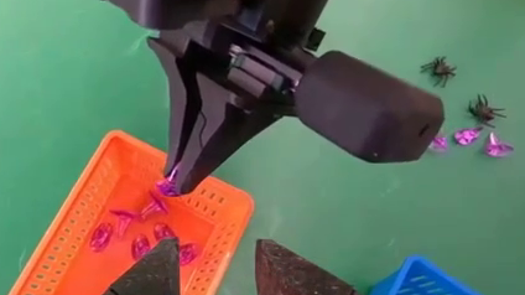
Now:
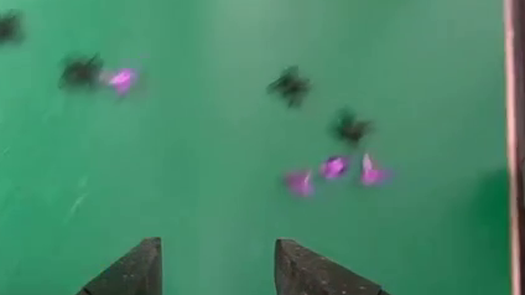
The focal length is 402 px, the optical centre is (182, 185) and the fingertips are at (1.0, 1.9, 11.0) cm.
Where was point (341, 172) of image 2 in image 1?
[470, 141]
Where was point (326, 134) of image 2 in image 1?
[460, 112]
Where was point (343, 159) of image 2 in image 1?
[473, 132]
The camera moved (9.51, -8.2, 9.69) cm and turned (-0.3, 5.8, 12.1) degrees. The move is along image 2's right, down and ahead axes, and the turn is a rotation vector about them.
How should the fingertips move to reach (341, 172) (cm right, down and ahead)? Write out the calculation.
In image 1: (470, 141)
Lens distortion: small
Without the rotation = (470, 141) rotated by (0.3, -5.8, -12.1) degrees = (398, 90)
Disparity in y = 90 - 172 = -82 px
Pixels from centre = 90 - 185 = -95 px
Depth = (focal length * move down - pixels from centre * move ahead) / disparity = (402 * (-8.2) - (-95) * 9.69) / (-82) = (-3296.4 - (-920.55)) / (-82) = -2375.85 / (-82) = 29.0 cm
Right of the camera = (x - centre x) * depth / focal length = (341 - 182) * 29.0 / 402 = 11.5 cm
Down from the camera = (y - centre y) * depth / focal length = (172 - 185) * 29.0 / 402 = -0.9 cm
From the fingertips = (right, down, depth) - fingertips = (11.5, -0.9, 29.0) - (1.0, 1.9, 11.0) = (10.5, -2.8, 18.0) cm
Between the fingers? no
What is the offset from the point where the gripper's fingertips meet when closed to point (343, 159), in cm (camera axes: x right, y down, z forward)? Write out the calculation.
In image 1: (473, 132)
Lens distortion: small
Without the rotation = (473, 132) rotated by (0.3, -5.8, -12.1) degrees = (399, 81)
Disparity in y = 81 - 159 = -78 px
Pixels from centre = 81 - 185 = -104 px
Depth = (focal length * move down - pixels from centre * move ahead) / disparity = (402 * (-8.2) - (-104) * 9.69) / (-78) = (-3296.4 - (-1007.76)) / (-78) = -2288.64 / (-78) = 29.3 cm
Right of the camera = (x - centre x) * depth / focal length = (343 - 182) * 29.3 / 402 = 11.7 cm
Down from the camera = (y - centre y) * depth / focal length = (159 - 185) * 29.3 / 402 = -1.9 cm
From the fingertips = (right, down, depth) - fingertips = (11.7, -1.9, 29.3) - (1.0, 1.9, 11.0) = (10.7, -3.8, 18.3) cm
Between the fingers? no
